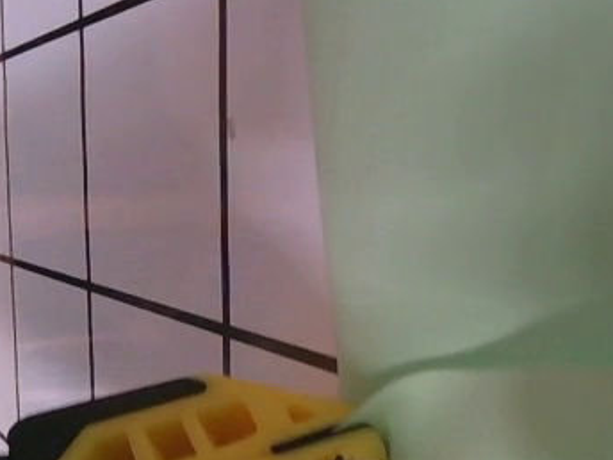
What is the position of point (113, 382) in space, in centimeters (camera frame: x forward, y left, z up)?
(26.3, 7.2, -5.7)

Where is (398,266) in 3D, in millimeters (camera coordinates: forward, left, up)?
(145, -19, -8)

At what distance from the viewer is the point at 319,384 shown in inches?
6.57

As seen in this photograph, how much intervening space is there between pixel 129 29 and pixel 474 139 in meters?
0.149

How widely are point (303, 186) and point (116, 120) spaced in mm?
107

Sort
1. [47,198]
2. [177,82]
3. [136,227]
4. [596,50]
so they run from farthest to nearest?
[47,198] > [136,227] > [177,82] > [596,50]

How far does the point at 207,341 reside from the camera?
0.679ft

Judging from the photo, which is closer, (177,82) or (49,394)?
(177,82)

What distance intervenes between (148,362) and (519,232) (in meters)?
0.155

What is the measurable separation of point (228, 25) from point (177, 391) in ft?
0.321

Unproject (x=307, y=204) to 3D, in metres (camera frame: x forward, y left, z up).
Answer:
(0.167, 0.000, 0.006)

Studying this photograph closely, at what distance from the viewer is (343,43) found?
0.154m

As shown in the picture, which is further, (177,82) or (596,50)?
(177,82)

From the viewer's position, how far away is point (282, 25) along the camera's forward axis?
171 mm

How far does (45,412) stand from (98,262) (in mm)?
132

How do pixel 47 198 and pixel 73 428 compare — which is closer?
pixel 73 428

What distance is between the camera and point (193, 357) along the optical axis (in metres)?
0.214

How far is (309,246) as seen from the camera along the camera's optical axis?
168 mm

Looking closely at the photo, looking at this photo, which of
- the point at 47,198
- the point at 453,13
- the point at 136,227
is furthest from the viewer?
the point at 47,198

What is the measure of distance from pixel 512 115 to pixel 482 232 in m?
0.022

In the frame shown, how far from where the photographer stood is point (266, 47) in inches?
6.94

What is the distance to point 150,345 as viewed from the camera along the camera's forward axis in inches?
9.33

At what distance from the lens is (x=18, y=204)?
0.338 metres
